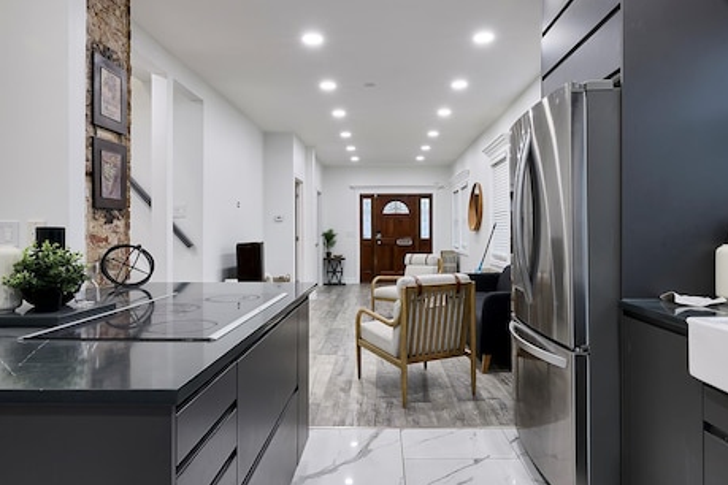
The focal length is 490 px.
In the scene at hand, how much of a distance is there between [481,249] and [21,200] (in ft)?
19.9

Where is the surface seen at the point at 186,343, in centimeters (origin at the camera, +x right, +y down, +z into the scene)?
(-44, 25, 125)

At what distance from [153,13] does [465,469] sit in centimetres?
346

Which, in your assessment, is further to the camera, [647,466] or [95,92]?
[95,92]

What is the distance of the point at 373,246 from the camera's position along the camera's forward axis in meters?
11.3

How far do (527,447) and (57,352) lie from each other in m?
2.10

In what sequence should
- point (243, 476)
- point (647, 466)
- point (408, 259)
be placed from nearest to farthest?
point (243, 476) → point (647, 466) → point (408, 259)

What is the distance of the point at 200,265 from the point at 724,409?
4.45m

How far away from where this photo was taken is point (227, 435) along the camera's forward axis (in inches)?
48.3

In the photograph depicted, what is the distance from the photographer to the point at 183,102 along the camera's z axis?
16.2ft

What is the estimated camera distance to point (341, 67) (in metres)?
4.43

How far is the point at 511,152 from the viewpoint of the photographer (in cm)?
255

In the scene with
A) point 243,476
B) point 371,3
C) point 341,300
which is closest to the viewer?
point 243,476

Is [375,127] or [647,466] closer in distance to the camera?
[647,466]

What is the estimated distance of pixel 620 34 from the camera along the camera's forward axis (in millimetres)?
1825

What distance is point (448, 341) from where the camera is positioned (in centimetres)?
344

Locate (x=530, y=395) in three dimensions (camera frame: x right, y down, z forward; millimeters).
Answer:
(805, 735, 2346)

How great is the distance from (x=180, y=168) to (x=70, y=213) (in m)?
2.85

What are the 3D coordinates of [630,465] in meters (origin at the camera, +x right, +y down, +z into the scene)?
(1.01, 0.84, 1.83)

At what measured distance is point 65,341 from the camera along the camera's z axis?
4.21 ft

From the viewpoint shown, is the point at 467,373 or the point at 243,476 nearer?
the point at 243,476

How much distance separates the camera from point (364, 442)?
2.68 m

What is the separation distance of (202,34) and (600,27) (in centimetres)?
290
